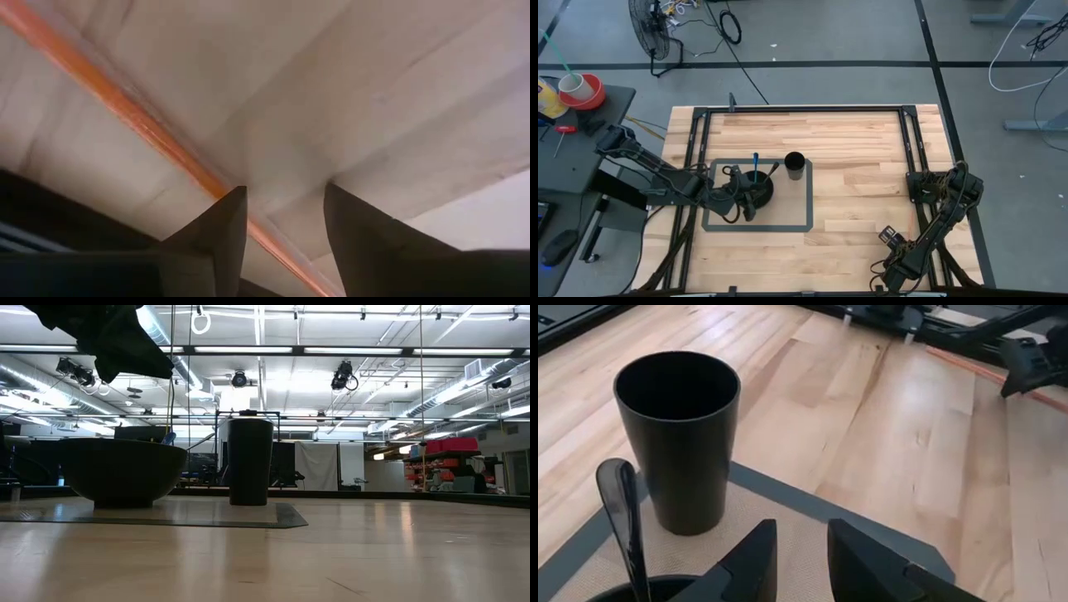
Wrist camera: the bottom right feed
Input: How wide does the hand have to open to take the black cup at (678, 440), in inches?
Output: About 2.7 in
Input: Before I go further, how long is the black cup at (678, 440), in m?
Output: About 0.140 m
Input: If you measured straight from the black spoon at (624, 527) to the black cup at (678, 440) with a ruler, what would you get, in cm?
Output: About 5.8 cm
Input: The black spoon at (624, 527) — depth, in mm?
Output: About 184 mm
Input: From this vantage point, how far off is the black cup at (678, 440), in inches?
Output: About 8.3 in
